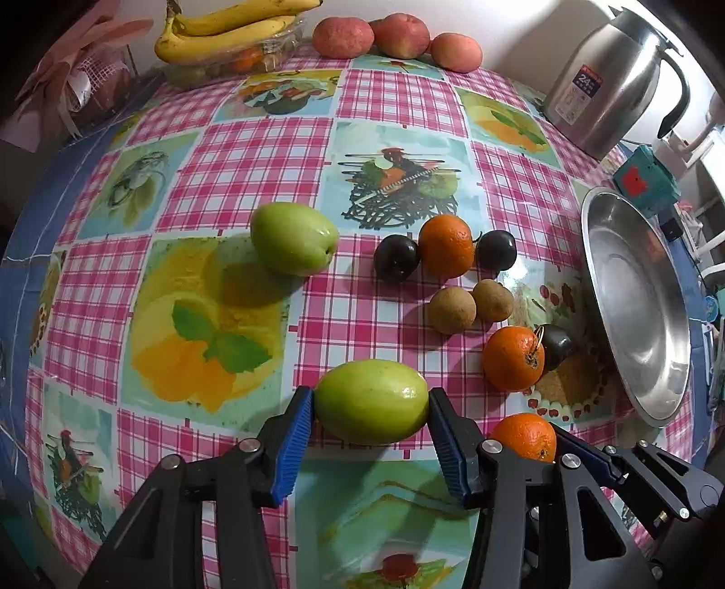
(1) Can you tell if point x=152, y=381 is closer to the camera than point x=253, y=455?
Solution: no
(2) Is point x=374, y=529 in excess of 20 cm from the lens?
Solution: no
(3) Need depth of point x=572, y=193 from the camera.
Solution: 21.0 cm
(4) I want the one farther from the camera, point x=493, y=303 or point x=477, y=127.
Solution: point x=477, y=127
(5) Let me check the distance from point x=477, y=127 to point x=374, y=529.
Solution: 33.6 cm
